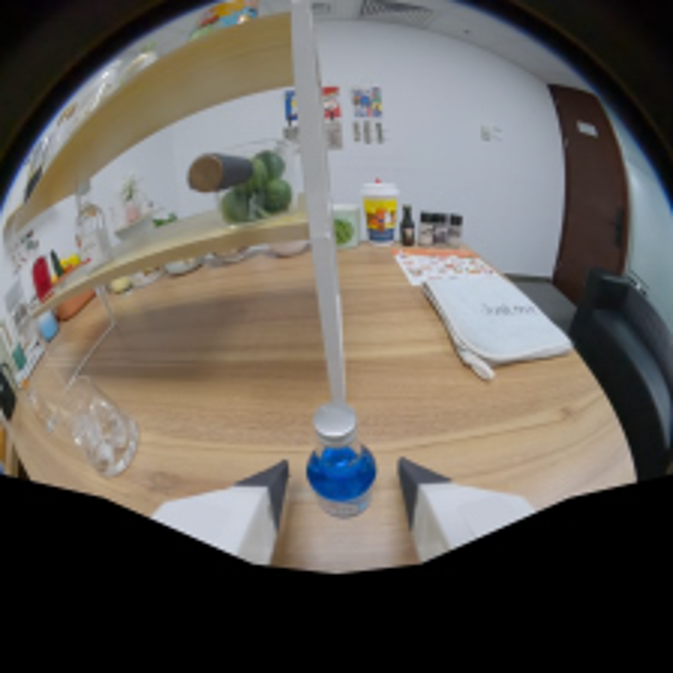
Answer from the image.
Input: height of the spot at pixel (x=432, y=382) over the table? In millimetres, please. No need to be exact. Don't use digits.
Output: Zero millimetres
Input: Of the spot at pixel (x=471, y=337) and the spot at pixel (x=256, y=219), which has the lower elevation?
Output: The spot at pixel (x=471, y=337)
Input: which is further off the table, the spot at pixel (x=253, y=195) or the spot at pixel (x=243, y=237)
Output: The spot at pixel (x=253, y=195)
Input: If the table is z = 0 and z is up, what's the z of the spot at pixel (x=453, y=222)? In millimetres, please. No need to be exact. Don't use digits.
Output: Sixty-six millimetres
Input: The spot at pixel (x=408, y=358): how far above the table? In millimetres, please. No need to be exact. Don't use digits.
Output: Zero millimetres
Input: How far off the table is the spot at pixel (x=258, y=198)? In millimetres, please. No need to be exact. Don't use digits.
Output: One hundred seventy-seven millimetres
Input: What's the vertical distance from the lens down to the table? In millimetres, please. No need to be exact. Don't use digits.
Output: One hundred ninety millimetres
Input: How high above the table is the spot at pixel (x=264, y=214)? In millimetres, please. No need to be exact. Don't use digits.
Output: One hundred sixty-six millimetres
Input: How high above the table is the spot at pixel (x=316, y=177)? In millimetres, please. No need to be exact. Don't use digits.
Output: One hundred eighty-six millimetres
